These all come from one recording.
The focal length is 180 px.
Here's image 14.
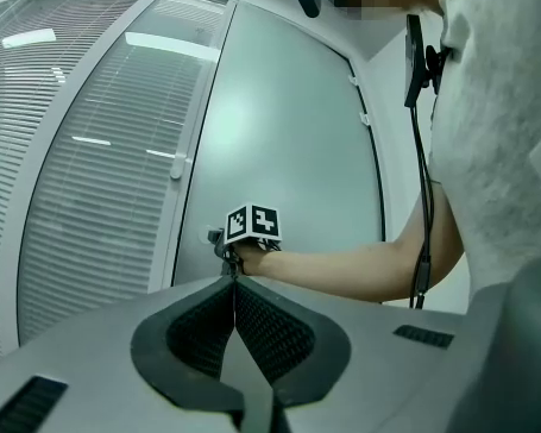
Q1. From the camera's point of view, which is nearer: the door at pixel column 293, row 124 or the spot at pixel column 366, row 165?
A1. the door at pixel column 293, row 124

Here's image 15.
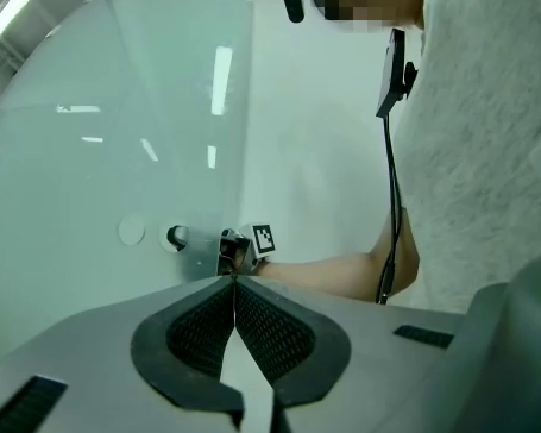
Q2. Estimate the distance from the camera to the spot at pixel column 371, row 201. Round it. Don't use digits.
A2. forty-eight centimetres

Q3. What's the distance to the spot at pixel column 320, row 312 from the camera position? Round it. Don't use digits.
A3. eight centimetres

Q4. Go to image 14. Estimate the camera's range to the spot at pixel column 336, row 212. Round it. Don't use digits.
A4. sixty-eight centimetres

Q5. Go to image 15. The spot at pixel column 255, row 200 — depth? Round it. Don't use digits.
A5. forty-five centimetres

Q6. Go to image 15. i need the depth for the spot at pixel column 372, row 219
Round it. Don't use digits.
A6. forty-seven centimetres

